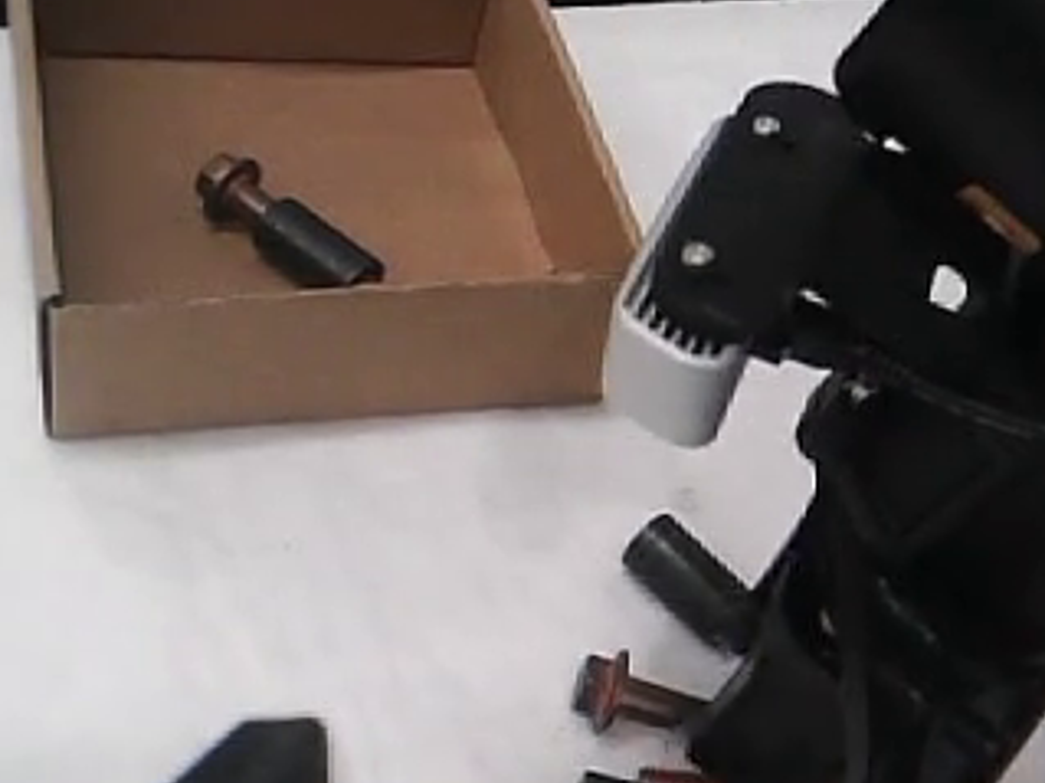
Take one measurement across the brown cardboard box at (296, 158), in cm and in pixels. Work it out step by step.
True span ≈ 15.3 cm
Opposite edges: (22, 177), (601, 138)
Span in the image = √((601 − 22)² + (177 − 138)²) = 580 px
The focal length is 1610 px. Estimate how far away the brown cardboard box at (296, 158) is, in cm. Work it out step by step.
Depth = focal length × true span ÷ span in the image = 1610 × 15.3 ÷ 580 = 42.5 cm
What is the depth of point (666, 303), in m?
0.256
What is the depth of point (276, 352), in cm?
40.2
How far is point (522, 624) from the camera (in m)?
0.405
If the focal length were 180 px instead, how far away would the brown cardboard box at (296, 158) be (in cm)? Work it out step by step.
Depth = focal length × true span ÷ span in the image = 180 × 15.3 ÷ 580 = 4.7 cm
